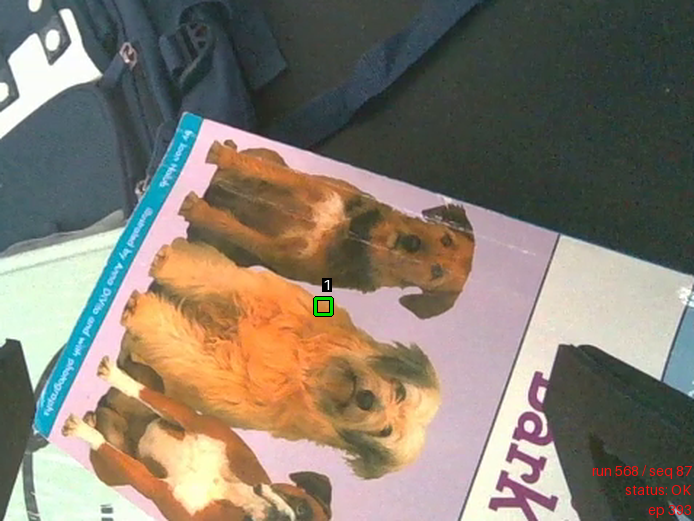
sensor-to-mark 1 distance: 21 centimetres
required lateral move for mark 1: right
